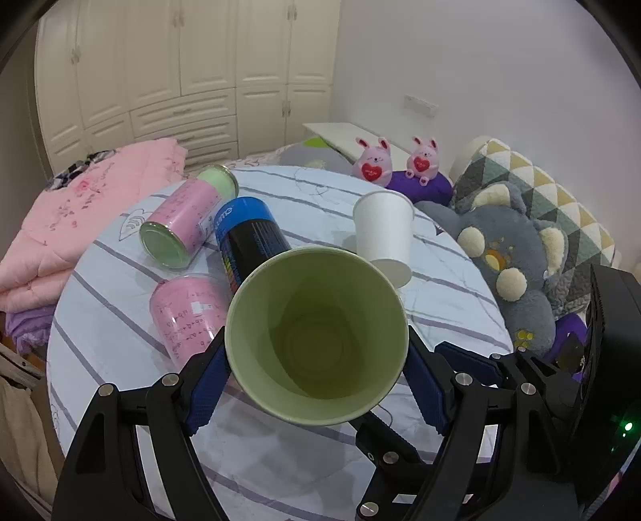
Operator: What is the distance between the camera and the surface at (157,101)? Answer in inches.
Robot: Maybe 45.6 in.
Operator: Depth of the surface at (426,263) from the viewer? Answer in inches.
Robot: Maybe 10.9 in.
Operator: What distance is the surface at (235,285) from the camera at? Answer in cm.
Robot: I'd say 18.2 cm.
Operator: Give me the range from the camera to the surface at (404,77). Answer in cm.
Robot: Depth: 104.0 cm.
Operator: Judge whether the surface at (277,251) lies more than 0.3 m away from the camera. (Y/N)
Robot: N
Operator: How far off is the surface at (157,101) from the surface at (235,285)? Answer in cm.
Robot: Close to 181.1 cm.
